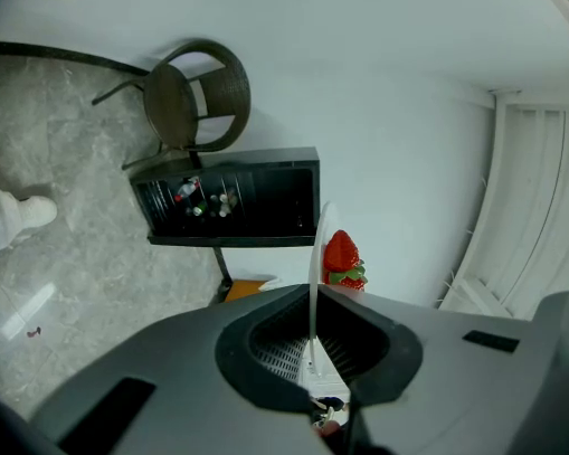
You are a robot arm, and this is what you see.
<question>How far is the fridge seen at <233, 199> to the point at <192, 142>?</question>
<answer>0.417 m</answer>
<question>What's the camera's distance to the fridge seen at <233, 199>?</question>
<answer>1.070 m</answer>
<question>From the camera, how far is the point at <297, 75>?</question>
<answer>0.879 m</answer>
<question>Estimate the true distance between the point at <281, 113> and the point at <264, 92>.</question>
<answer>0.199 m</answer>
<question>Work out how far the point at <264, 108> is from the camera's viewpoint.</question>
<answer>1.036 m</answer>
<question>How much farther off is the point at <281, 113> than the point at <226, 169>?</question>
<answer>0.333 m</answer>
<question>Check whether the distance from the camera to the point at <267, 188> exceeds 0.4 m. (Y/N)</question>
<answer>Y</answer>
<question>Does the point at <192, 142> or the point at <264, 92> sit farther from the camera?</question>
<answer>The point at <264, 92></answer>
